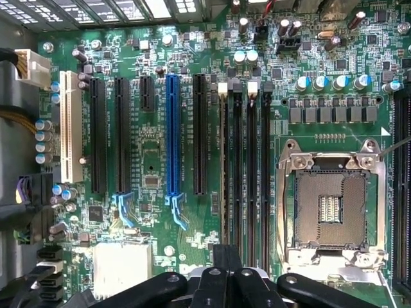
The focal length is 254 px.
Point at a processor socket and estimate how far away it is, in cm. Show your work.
Location: (330, 205)
Edges: (331, 152), (331, 274)
Apparent size = 274 - 152 = 122 px
Physical size: about 8.8 cm
Depth = focal length * physical size / apparent size = 254 * 8.8 / 122 = 18.3 cm
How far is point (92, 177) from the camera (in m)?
0.198
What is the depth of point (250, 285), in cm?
9.0
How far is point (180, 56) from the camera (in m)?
0.196
